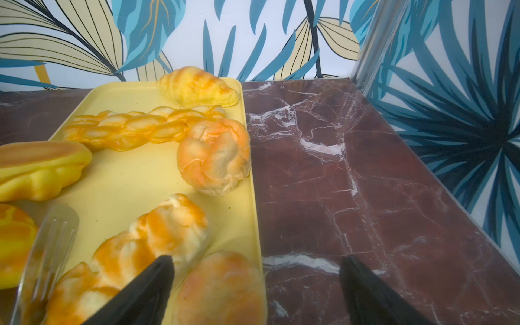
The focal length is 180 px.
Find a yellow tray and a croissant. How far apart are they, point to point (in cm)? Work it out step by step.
Yellow tray: pixel (127, 181), depth ~ 22.3 cm
Croissant: pixel (190, 86), depth ~ 29.3 cm
Offset across the image ~ 14.4 cm
Depth offset = 29.3 - 22.3 = 7.0 cm
Distance = sqrt(offset across the image**2 + depth offset**2) = sqrt(14.4**2 + 7.0**2) = 16.0 cm
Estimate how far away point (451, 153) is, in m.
0.276
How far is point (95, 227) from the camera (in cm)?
18.6
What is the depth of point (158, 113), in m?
0.268
